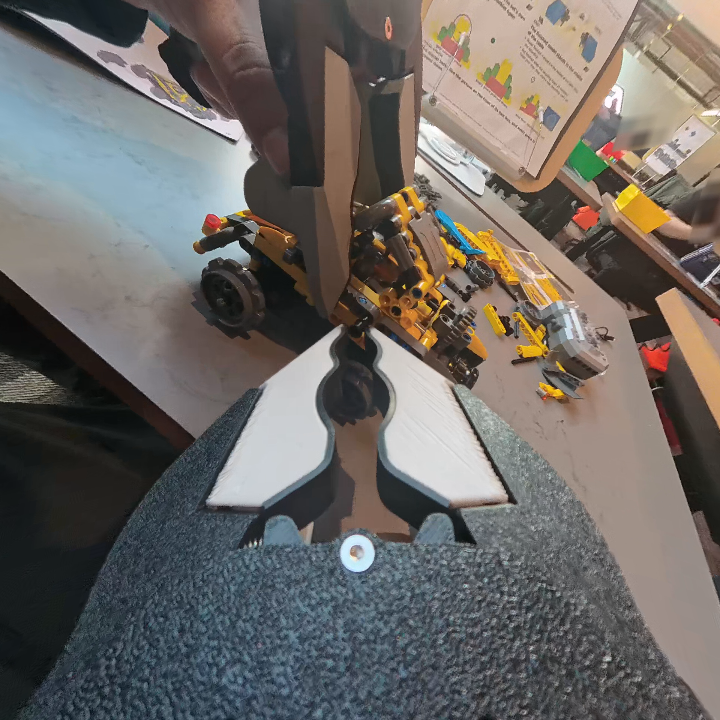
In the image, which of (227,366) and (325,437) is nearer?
(325,437)

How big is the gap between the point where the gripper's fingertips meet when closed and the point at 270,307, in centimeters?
7.5

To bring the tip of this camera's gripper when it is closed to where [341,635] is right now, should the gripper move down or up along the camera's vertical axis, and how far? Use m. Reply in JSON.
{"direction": "down", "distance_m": 0.053}

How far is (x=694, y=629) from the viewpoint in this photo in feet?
0.74

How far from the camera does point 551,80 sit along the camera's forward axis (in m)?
0.48

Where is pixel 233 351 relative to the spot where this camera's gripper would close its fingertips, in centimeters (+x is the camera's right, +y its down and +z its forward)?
(-7.0, 0.9, 1.6)

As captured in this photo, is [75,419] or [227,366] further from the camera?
[75,419]

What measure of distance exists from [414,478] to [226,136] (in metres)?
0.34

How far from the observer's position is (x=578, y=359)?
0.33 m

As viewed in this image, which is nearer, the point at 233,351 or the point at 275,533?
the point at 275,533

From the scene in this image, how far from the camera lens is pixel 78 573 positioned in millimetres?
173

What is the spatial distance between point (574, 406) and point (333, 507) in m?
0.29

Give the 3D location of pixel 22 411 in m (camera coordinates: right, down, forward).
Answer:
(-0.244, 0.037, 0.219)

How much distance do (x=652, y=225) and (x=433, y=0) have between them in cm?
179.2

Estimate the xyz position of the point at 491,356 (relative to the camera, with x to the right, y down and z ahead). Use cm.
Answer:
(12.9, -0.3, 29.5)

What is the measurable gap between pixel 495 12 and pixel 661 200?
2.51 m

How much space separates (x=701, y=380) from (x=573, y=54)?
0.52 m

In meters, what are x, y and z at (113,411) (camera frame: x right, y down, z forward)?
(-0.209, 0.043, 0.256)

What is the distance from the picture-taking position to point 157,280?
170 millimetres

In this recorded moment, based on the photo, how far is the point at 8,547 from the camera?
6.43 inches

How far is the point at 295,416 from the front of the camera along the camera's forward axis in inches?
3.35

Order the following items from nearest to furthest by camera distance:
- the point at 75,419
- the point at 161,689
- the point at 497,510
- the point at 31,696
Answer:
the point at 161,689 < the point at 497,510 < the point at 31,696 < the point at 75,419

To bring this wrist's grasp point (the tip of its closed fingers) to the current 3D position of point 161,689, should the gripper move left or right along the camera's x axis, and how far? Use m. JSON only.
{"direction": "left", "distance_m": 0.025}

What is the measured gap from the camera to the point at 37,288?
139 millimetres

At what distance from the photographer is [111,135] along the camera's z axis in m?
0.21

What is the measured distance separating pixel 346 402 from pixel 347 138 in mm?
126

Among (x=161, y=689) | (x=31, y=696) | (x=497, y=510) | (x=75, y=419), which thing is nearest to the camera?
(x=161, y=689)
